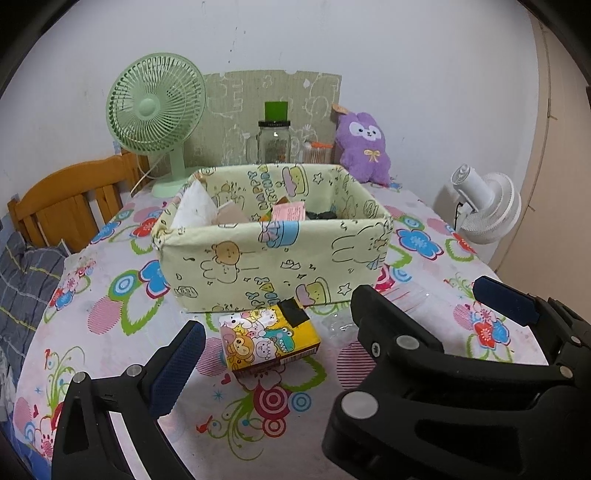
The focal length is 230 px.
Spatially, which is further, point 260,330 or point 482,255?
point 482,255

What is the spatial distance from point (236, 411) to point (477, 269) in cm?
36.9

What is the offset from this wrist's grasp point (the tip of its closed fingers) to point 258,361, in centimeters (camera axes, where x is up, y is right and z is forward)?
(-4.1, -2.9, 2.1)

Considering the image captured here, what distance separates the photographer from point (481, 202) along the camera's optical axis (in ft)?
1.81

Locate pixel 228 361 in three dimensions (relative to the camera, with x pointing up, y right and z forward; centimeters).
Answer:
(-7.6, -5.1, 15.0)

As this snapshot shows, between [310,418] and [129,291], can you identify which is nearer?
[310,418]

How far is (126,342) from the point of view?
16.9 centimetres

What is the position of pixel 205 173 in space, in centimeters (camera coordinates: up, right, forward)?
(10.6, -11.7, 25.7)

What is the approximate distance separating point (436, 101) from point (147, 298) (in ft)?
2.94

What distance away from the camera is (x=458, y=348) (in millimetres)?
177

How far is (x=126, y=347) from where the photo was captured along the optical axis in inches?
6.45

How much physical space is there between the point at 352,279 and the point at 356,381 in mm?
91

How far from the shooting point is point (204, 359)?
170mm

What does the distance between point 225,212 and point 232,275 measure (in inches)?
2.41

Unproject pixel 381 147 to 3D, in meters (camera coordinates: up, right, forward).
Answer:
(0.280, 0.211, 0.500)

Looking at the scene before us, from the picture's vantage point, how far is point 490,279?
0.12 m

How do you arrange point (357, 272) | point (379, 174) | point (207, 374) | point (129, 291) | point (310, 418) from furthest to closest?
1. point (379, 174)
2. point (129, 291)
3. point (357, 272)
4. point (207, 374)
5. point (310, 418)

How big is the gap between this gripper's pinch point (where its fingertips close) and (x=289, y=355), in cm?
4.8

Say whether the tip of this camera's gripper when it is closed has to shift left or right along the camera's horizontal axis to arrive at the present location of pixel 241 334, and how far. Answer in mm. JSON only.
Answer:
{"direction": "left", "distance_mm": 44}

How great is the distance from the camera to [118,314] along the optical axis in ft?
0.63

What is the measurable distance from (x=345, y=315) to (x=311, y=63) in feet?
2.01

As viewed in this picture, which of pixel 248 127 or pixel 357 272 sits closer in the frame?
pixel 357 272

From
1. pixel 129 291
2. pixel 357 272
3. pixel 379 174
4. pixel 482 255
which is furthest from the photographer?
pixel 482 255

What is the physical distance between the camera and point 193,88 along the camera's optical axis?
29.2cm

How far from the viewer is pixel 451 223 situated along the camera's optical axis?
2.742 feet

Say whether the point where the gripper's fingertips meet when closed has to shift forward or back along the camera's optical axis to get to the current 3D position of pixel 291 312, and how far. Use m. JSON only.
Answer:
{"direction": "forward", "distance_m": 0.056}
